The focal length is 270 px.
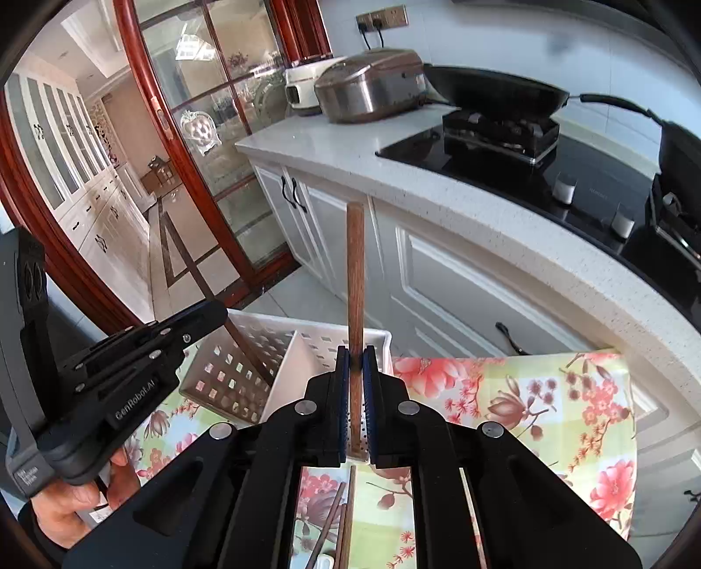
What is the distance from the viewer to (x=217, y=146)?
3.281 ft

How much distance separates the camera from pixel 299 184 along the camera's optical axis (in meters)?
0.737

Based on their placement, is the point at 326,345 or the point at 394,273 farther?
the point at 394,273

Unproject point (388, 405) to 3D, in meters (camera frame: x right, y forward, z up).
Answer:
(0.012, 0.086, -0.039)

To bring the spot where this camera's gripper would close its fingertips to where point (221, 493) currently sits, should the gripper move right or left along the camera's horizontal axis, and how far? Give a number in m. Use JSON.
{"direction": "left", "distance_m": 0.034}

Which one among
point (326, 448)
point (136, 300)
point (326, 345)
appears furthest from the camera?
point (136, 300)

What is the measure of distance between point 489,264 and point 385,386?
0.333 metres

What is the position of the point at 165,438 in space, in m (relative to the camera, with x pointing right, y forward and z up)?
(-0.276, 0.284, -0.220)

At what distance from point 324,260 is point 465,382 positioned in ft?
2.624

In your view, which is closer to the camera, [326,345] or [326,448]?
[326,448]

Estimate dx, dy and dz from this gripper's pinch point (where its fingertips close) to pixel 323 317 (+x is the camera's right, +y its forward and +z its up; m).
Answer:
(-0.135, 1.122, -0.096)

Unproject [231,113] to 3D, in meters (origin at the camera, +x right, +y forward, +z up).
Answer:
(-0.552, 0.954, 0.808)

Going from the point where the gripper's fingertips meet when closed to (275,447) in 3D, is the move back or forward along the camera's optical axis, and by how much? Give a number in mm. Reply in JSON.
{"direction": "back", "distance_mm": 67}

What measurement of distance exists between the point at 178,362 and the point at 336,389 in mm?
80

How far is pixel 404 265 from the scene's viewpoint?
22.57 inches

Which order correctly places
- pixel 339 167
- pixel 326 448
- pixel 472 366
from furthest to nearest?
pixel 339 167 → pixel 472 366 → pixel 326 448

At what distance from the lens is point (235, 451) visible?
2.44 inches

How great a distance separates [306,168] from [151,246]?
2806mm

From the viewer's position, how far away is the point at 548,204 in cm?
28.9

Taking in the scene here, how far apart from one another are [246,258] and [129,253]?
4.344ft

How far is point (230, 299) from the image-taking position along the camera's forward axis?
1.488 metres

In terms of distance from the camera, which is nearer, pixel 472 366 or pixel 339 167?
pixel 472 366

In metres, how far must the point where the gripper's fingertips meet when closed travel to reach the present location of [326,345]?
0.076

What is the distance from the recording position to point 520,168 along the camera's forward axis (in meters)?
0.358

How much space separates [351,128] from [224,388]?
0.705m

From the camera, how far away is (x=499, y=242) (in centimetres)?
28.9

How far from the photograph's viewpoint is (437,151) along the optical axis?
1.436 ft
